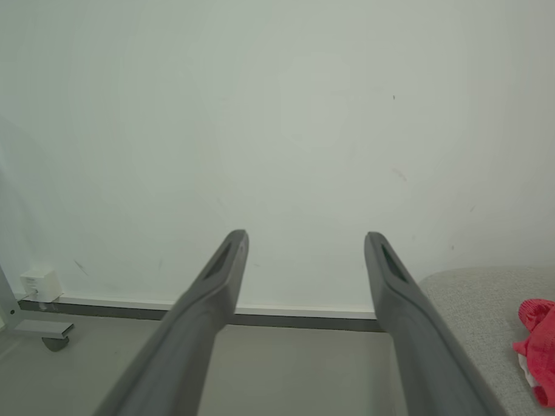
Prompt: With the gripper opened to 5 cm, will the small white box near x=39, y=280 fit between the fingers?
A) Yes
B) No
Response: B) No

